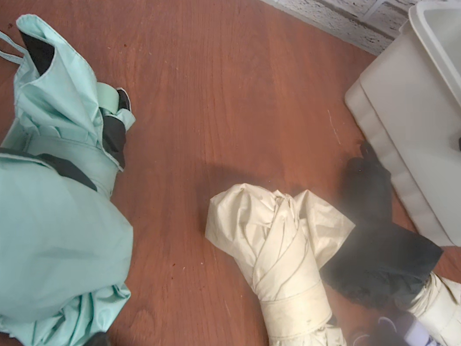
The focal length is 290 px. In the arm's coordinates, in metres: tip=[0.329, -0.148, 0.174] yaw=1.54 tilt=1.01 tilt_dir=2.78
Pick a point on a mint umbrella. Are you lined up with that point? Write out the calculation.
Mint umbrella: at (15, 220)
Spot straight below the gripper: (147, 332)
Error right in the picture ≈ -0.085 m
Error up in the picture ≈ 0.046 m
Picture right, in the arm's axes = (cos(yaw), sin(yaw)) = (cos(1.54), sin(1.54)) = (0.031, 1.000)
Picture up, in the arm's axes = (-sin(yaw), cos(yaw)) = (-1.000, 0.031)
Move = error right * picture right + error up * picture up = -0.085 * (0.031, 1.000) + 0.046 * (-1.000, 0.031) = (-0.049, -0.084) m
Goal = tip + move = (0.329, -0.148) + (-0.049, -0.084) = (0.280, -0.232) m
Length of the move = sqrt((-0.049)^2 + (-0.084)^2) = 0.097 m
Lined up (within 0.02 m)? 0.097 >= 0.02, so no
